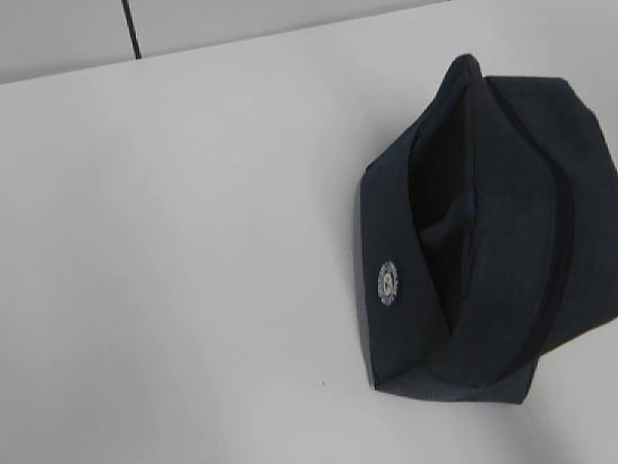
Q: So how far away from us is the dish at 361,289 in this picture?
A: can't see any dish
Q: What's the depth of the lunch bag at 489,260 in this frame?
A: approximately 31.1 centimetres
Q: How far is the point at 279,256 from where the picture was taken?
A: approximately 45.5 centimetres
